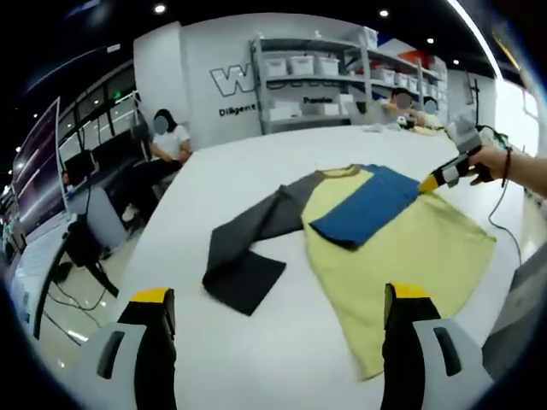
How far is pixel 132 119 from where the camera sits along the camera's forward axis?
1.58m

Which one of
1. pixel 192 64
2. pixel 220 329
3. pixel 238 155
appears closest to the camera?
pixel 220 329

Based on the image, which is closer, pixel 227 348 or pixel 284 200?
pixel 227 348

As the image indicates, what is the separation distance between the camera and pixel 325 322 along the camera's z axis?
6.31 inches

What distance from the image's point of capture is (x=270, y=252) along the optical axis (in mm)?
261

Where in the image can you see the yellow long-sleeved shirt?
(410,248)

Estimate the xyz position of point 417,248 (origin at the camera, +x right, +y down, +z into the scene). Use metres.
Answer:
(0.215, 0.067, 0.212)

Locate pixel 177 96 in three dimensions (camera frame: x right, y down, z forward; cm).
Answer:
(-126.6, -136.0, 175.7)

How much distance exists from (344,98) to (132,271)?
2.73m

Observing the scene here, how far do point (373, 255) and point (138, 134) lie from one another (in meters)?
2.59

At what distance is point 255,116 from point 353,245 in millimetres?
2620

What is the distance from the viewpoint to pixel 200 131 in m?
2.31

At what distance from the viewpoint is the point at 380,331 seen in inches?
5.23

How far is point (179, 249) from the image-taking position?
0.926 feet

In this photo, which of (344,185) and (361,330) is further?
(344,185)

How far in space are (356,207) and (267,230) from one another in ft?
0.54

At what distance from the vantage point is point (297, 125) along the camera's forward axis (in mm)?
2516

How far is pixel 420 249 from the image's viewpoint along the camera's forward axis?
206mm
